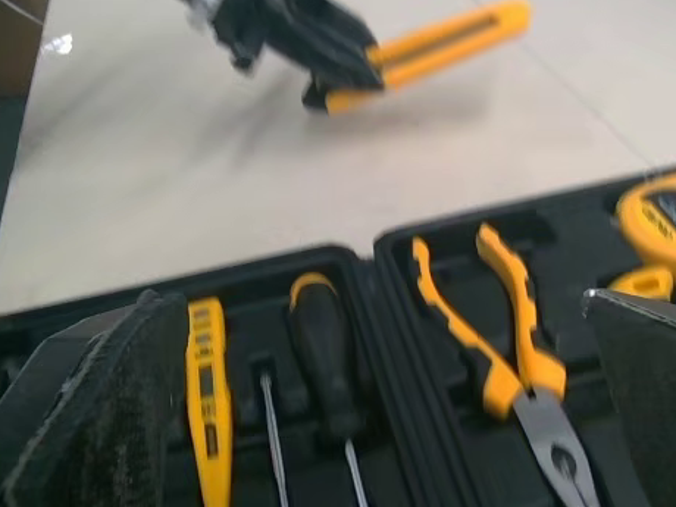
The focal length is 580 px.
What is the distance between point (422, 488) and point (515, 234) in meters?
0.139

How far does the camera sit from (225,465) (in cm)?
21.9

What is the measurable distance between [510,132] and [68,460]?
0.359 m

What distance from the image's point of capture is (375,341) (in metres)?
0.242

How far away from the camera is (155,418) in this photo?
0.268 feet

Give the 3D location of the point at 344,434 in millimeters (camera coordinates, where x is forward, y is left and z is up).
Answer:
(220, -2, -68)

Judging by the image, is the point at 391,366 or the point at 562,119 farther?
the point at 562,119

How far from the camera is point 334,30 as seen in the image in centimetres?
33.6

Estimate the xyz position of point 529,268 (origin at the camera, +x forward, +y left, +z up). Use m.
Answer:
(0.263, -0.088, -0.007)

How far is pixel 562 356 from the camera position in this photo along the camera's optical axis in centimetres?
23.3

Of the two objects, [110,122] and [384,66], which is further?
[110,122]

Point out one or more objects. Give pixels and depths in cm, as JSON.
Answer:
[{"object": "pliers", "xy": [523, 382], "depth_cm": 22.5}]

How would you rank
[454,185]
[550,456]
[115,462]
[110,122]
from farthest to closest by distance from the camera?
[110,122]
[454,185]
[550,456]
[115,462]

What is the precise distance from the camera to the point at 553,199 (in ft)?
0.949

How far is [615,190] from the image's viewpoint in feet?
0.956

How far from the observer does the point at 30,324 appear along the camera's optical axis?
0.270 metres

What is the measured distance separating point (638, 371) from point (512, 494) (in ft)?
0.435

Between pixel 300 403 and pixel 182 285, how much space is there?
0.084 m
